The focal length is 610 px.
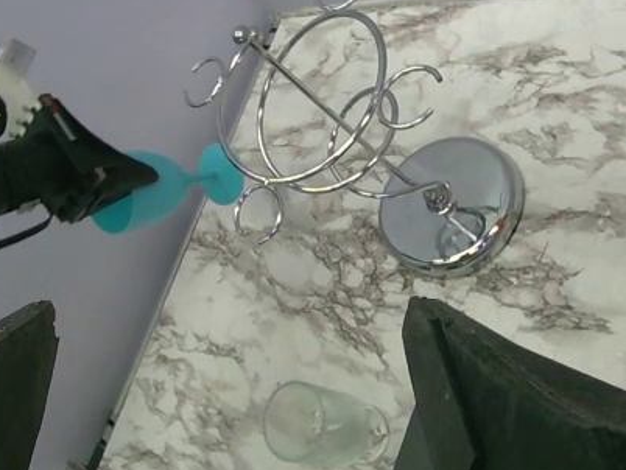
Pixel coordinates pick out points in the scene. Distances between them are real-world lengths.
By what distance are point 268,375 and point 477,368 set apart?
61.0 cm

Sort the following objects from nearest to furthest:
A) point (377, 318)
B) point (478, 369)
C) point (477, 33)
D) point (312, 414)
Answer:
1. point (478, 369)
2. point (312, 414)
3. point (377, 318)
4. point (477, 33)

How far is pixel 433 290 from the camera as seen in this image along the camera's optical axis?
0.613 metres

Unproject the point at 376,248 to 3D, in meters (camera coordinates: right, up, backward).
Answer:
(0.067, -0.014, -0.671)

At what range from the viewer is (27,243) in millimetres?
744

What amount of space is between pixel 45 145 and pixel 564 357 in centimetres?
46.4

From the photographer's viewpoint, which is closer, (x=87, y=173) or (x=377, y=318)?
(x=87, y=173)

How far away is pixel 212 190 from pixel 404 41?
0.299 m

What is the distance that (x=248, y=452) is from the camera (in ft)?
2.223

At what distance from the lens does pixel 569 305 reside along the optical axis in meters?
0.535

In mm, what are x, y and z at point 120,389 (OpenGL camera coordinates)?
(-285, -230, -883)

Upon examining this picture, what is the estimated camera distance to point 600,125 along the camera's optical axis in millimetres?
573

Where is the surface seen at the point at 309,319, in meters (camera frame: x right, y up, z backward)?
(-0.005, -0.095, -0.692)

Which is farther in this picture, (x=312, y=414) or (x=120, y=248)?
(x=120, y=248)

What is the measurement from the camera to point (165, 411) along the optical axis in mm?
778

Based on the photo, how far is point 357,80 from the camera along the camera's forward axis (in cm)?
77.6

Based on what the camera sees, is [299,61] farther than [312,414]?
Yes

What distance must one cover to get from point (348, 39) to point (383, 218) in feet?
0.943

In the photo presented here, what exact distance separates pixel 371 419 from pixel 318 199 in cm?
27.2

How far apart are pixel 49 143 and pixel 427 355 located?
43.9 centimetres

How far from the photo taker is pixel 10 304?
74.2 centimetres

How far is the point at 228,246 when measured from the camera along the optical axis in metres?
0.812

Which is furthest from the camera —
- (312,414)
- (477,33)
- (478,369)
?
(477,33)
